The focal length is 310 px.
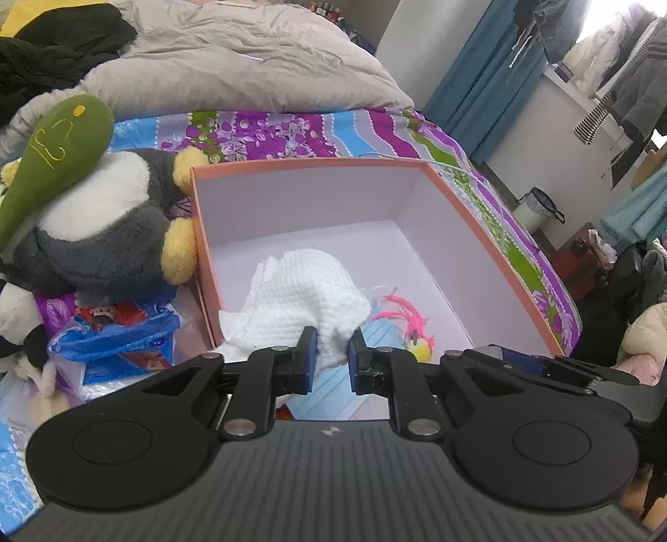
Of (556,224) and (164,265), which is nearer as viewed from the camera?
(164,265)

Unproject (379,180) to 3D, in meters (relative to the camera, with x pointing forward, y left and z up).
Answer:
(0.391, -0.059, 0.105)

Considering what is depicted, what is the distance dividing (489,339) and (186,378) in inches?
14.80

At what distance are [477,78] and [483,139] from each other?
1.501 ft

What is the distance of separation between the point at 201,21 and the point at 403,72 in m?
1.507

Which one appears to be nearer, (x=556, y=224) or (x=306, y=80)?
(x=306, y=80)

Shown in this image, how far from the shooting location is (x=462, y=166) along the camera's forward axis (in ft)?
2.281

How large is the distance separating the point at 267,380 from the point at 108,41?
80.4 centimetres

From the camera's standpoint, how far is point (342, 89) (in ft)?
2.064

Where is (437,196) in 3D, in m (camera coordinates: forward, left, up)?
(0.398, -0.141, 0.089)

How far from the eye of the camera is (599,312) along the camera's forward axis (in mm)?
1062

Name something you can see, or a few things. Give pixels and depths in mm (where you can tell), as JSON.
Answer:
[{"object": "grey duvet", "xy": [233, 62], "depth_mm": 467}, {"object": "blue plastic packet", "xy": [121, 346], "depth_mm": 204}, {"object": "green plush stick", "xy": [54, 146]}, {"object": "white knitted cloth", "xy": [299, 297], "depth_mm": 156}, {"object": "orange-rimmed white box", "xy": [445, 254], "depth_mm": 408}]

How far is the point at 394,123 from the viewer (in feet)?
2.275

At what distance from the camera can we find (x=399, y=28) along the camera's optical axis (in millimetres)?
1400

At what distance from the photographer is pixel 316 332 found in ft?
0.457

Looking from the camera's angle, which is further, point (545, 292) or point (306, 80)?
point (306, 80)

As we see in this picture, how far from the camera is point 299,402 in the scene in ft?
0.886

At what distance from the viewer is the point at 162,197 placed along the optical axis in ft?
0.908
